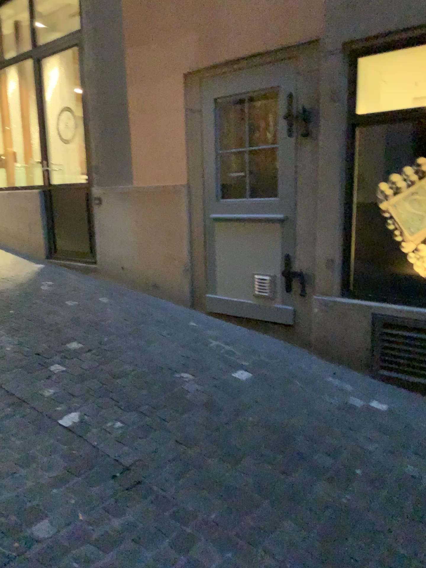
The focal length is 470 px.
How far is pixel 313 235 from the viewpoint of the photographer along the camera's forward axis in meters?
3.40

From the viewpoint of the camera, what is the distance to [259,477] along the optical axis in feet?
6.97

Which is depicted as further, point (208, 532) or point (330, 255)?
point (330, 255)

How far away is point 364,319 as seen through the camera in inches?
126

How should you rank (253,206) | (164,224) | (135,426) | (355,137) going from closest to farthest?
1. (135,426)
2. (355,137)
3. (253,206)
4. (164,224)

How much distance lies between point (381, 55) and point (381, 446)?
267 cm

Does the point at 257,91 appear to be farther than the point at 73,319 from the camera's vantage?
No

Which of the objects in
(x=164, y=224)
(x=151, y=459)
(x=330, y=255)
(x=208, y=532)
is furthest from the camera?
(x=164, y=224)

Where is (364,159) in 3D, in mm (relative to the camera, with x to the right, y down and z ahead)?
(1020, -793, 3152)

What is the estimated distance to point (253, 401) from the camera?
2.77m

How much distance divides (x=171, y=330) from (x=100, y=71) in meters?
2.73

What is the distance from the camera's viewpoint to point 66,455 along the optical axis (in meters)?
2.19

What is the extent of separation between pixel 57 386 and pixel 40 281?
89.0 inches

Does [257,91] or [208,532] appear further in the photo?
[257,91]

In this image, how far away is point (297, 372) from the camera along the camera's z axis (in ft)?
10.5

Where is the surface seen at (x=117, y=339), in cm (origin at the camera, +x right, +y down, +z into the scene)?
(-71, 46, 353)

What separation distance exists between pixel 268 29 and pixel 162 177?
5.04ft

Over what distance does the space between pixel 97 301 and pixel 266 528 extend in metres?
2.86

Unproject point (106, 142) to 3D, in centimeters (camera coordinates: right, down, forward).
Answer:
(-106, -137, 472)

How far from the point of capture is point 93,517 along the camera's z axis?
5.97ft

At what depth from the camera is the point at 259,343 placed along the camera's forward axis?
3.61 m

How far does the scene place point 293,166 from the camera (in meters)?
3.42

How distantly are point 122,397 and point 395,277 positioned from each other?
76.0 inches
